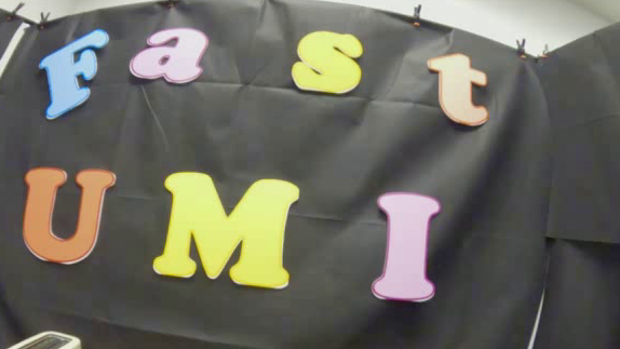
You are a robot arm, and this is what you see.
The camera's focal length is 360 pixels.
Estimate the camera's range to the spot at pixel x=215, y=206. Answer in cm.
The spot at pixel x=215, y=206 sits about 83.3 centimetres away.
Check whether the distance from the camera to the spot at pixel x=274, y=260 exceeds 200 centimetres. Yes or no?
No
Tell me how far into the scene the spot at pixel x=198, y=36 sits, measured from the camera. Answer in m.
Around 0.998 metres.
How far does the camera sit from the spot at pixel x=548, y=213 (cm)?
The camera is 83.5 centimetres from the spot at pixel x=548, y=213.
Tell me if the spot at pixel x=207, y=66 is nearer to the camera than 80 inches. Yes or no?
Yes
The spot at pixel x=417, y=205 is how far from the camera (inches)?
About 32.9 inches.
